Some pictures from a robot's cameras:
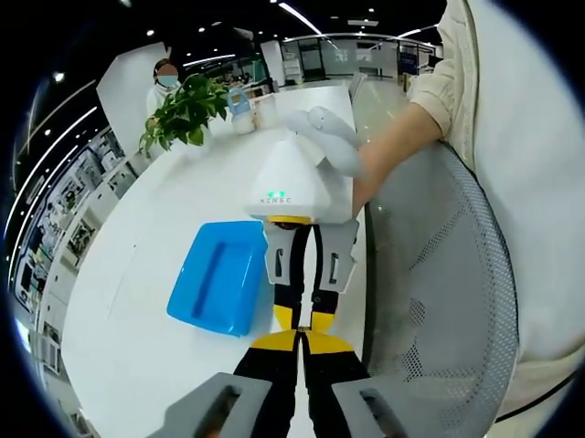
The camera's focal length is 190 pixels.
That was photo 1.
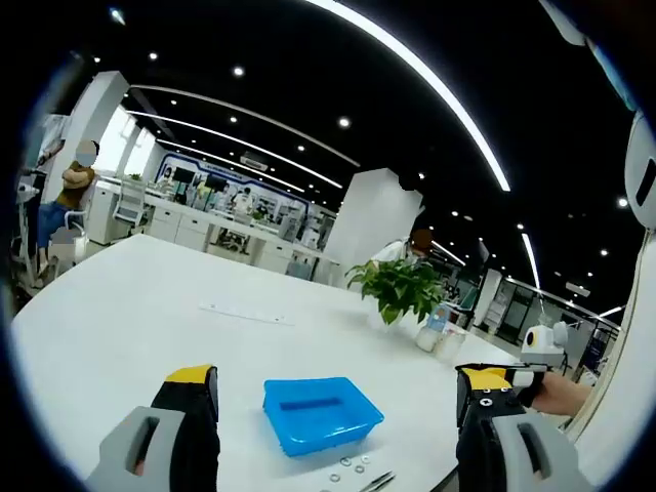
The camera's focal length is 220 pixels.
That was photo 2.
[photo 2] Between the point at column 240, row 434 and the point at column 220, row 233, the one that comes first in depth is the point at column 240, row 434.
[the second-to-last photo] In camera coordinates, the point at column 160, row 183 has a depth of 59.1 centimeters.
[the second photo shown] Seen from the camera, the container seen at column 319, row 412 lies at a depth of 30.8 centimeters.
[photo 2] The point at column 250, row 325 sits 51.6 centimeters from the camera.
